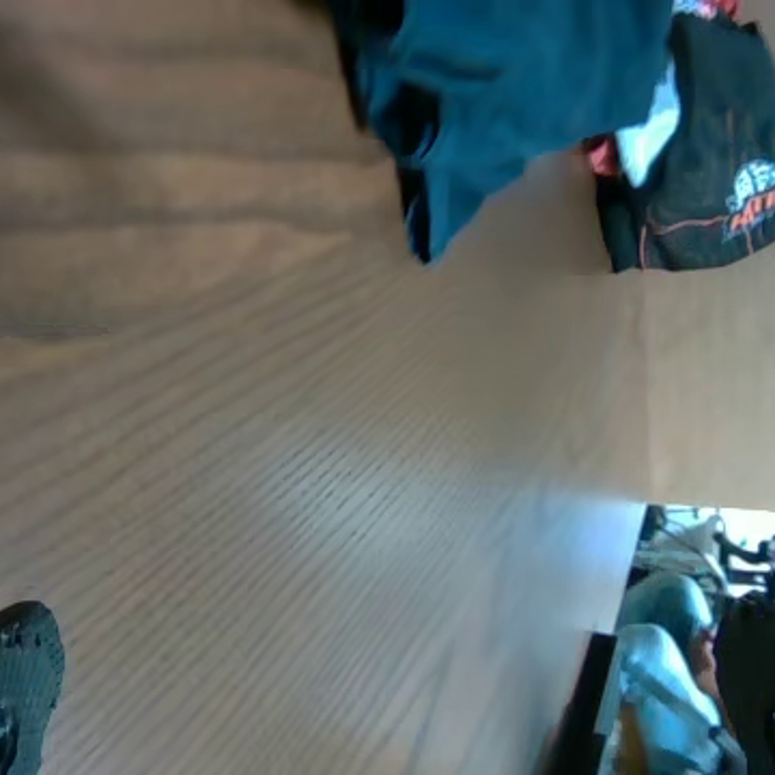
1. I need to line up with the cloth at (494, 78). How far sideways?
Right by 1.3 in.
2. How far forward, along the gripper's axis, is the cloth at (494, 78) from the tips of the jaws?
Roughly 6.5 in.
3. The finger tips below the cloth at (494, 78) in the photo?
Yes.
